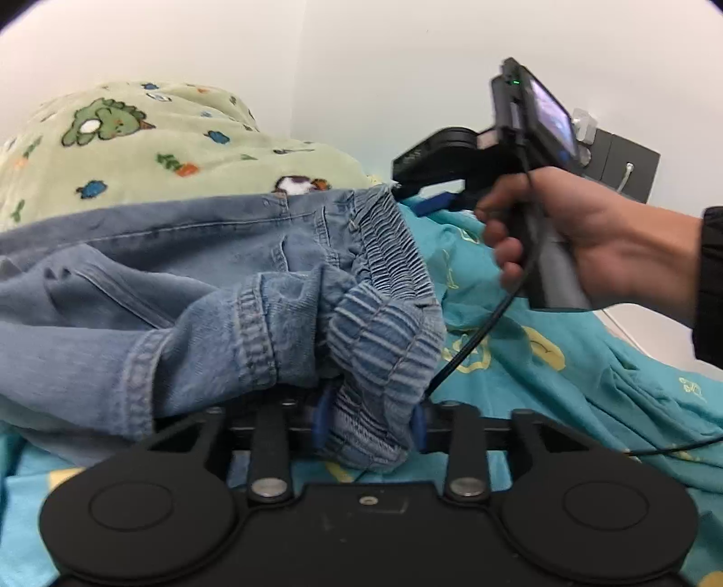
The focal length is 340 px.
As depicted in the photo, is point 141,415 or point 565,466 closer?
point 565,466

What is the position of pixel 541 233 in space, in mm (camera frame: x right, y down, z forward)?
(112, -50, 195)

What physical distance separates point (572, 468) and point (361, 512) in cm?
4.7

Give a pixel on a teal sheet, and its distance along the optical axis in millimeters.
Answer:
[565,361], 275 millimeters

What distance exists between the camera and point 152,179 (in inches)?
16.38

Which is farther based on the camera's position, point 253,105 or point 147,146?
point 253,105

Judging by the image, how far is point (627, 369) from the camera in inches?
10.87

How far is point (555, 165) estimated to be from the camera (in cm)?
19.5

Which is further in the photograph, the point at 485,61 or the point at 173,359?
the point at 485,61

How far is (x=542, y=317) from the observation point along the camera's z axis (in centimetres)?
33.9

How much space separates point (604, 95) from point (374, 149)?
577 mm

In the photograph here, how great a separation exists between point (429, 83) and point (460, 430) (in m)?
0.729

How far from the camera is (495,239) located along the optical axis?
236 mm

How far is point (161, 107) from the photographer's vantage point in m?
0.503

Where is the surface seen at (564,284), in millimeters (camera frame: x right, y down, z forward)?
(123, -16, 187)

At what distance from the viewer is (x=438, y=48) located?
53.8cm

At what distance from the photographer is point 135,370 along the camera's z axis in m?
0.102

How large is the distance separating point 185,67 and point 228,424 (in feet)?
3.895

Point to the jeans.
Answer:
(181, 280)
